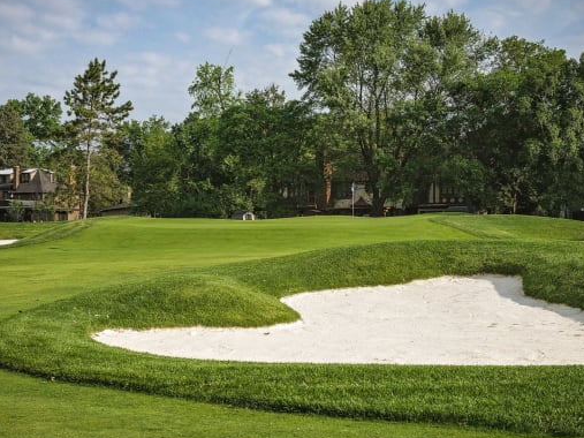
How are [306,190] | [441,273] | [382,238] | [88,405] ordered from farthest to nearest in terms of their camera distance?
1. [306,190]
2. [382,238]
3. [441,273]
4. [88,405]

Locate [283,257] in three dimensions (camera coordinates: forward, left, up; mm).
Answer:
(18609, 238, -1134)

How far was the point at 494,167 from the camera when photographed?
58189mm

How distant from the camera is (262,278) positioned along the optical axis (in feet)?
52.5

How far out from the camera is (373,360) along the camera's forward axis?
32.2 ft

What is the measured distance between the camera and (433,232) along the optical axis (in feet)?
104

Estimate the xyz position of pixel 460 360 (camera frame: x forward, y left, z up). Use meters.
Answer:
(9.67, -2.57, -2.15)

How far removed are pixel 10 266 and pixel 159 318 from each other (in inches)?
461

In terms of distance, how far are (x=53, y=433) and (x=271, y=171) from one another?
60.8m

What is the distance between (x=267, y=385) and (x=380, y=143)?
5623 centimetres

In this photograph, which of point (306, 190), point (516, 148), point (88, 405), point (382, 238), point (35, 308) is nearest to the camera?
point (88, 405)

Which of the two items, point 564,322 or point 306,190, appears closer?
point 564,322

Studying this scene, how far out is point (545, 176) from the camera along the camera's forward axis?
54.5 m

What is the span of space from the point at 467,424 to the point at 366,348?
192 inches

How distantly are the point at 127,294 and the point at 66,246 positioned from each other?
16.9 meters

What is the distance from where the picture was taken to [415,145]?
196 ft

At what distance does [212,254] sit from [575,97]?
41462mm

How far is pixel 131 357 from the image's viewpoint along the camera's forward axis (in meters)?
8.61

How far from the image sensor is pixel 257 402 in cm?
661

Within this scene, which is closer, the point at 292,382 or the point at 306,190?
the point at 292,382

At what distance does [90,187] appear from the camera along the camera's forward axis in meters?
72.7

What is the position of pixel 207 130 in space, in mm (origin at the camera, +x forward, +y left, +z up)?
(70382, 9405, 9868)

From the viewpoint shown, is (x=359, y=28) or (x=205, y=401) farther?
(x=359, y=28)
